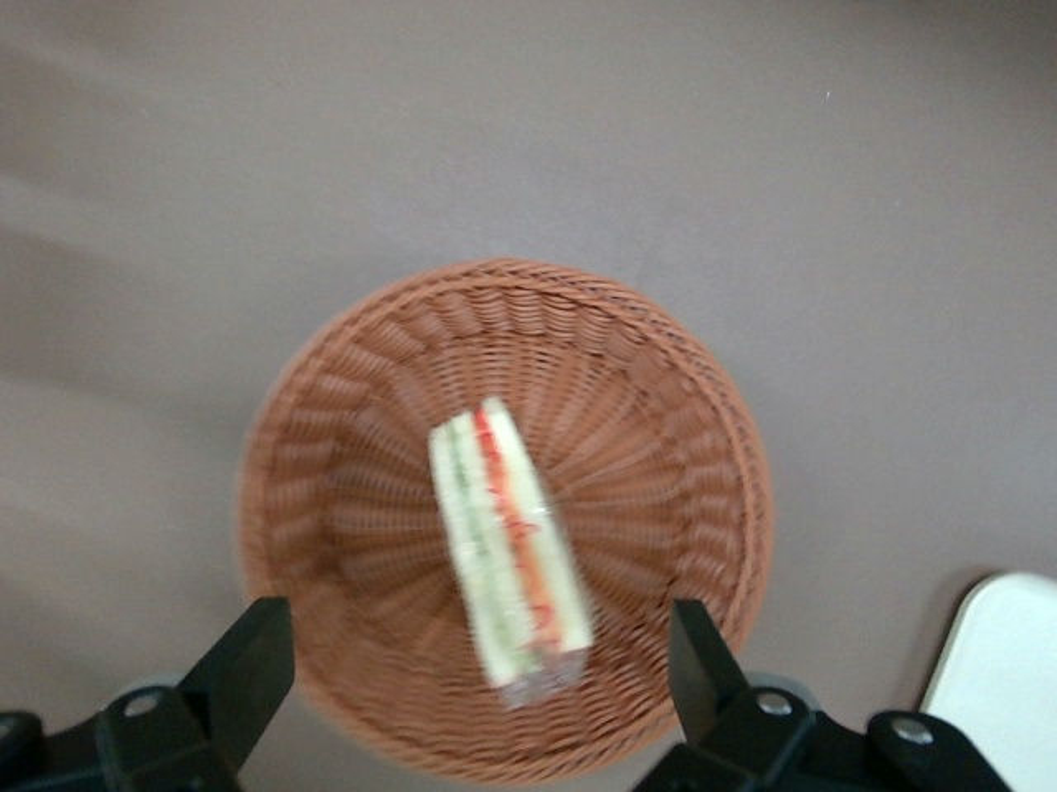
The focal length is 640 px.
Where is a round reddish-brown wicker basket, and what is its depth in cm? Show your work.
Pixel: (633, 419)
Edge pixels: (382, 291), (635, 749)
Apparent size = √((635 - 382)² + (749 - 291)²) = 523 px
Real size ≈ 28.7 cm
Distance = focal length · real size / apparent size = 640 · 28.7 / 523 = 35.1 cm
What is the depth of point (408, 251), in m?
0.389
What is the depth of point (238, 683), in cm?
12.1
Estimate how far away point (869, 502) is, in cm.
40.5
